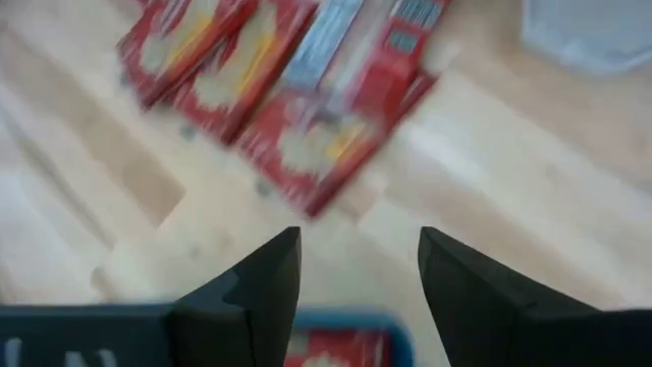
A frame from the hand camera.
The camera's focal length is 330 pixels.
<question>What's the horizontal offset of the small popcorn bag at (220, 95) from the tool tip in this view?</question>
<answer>Left by 10.8 centimetres</answer>
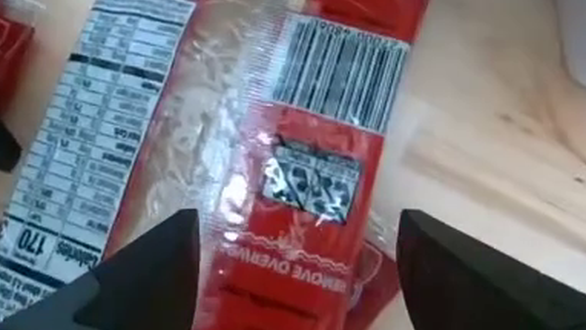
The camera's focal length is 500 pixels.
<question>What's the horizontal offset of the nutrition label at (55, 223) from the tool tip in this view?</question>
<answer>Left by 6.1 centimetres</answer>
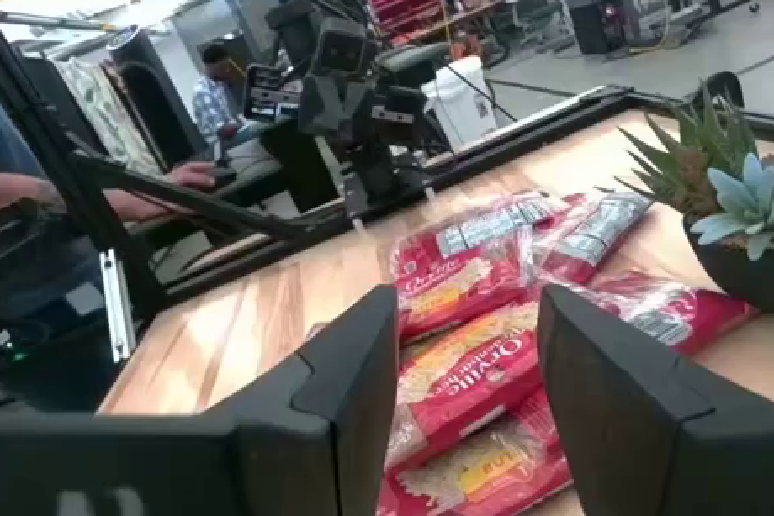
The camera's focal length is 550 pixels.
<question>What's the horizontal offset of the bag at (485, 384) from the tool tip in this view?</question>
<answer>Right by 3.1 centimetres</answer>
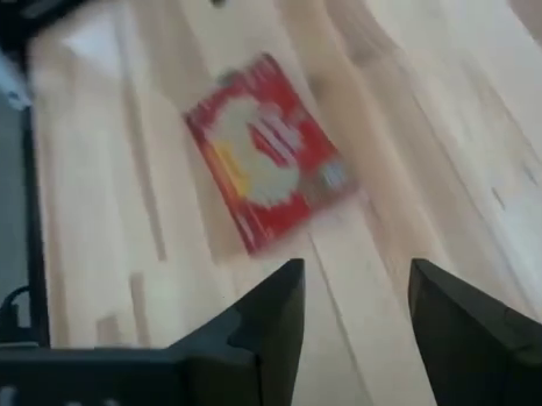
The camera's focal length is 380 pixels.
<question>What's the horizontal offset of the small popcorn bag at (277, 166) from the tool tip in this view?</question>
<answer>Left by 4.5 centimetres</answer>
